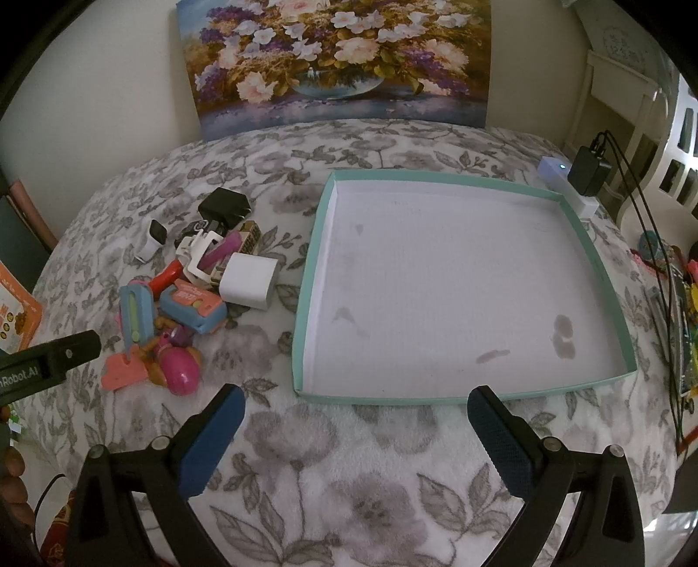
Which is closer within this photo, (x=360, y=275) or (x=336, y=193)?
(x=360, y=275)

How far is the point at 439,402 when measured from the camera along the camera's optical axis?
6.21 inches

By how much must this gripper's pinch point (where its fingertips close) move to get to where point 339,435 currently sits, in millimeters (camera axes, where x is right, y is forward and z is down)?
(-11, 36, 49)

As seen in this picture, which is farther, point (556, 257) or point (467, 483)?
point (556, 257)

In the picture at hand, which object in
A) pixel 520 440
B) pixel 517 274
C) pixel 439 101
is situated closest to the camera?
pixel 520 440

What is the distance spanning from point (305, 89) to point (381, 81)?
140 mm

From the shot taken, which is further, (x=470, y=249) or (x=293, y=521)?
(x=470, y=249)

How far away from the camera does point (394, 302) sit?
21.0 cm

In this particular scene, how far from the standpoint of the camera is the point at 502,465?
7.0cm

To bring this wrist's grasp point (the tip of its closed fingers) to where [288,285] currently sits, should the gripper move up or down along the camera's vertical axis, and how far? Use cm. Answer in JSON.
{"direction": "up", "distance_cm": 5.6}

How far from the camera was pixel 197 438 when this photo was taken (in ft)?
0.218

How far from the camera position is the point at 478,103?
346 millimetres

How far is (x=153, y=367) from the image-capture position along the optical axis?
0.159 m

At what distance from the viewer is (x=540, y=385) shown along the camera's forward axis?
165 mm

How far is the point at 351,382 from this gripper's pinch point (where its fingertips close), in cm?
5.5

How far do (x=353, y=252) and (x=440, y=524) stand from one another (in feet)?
0.754

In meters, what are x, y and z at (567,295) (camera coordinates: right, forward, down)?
(0.208, 0.200, -0.012)

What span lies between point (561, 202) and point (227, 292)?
1.253 ft

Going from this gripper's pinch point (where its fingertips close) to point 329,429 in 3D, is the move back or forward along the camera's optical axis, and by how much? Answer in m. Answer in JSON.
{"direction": "forward", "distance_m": 0.039}

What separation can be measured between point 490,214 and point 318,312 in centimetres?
21.2

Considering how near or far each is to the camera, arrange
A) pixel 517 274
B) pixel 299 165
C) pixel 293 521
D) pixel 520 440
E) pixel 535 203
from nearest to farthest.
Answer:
1. pixel 520 440
2. pixel 293 521
3. pixel 517 274
4. pixel 535 203
5. pixel 299 165

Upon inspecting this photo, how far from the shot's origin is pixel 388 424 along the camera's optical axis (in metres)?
0.167

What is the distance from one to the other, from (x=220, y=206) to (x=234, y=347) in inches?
6.59

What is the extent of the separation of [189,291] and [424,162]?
1.052 feet

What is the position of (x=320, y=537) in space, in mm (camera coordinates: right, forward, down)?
(-22, 127, 151)

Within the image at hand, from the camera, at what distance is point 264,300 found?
7.94 inches

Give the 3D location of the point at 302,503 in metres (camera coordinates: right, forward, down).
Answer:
(-0.034, 0.141, 0.130)
